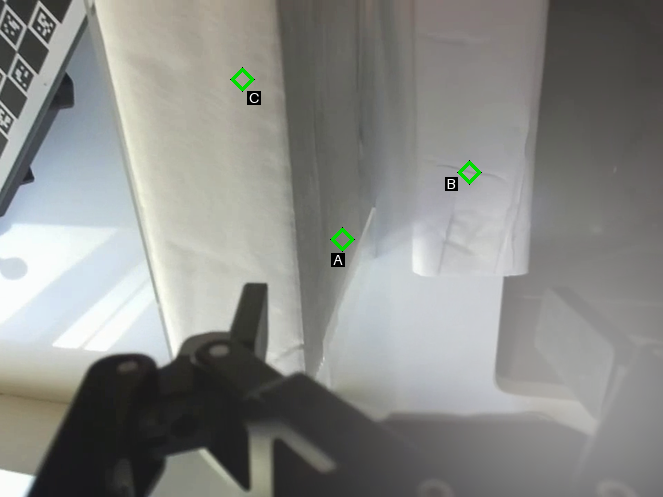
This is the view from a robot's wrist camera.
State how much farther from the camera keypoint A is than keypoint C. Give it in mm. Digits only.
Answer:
136
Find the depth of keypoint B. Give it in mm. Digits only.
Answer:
382
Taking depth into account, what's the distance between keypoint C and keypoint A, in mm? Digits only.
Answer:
157
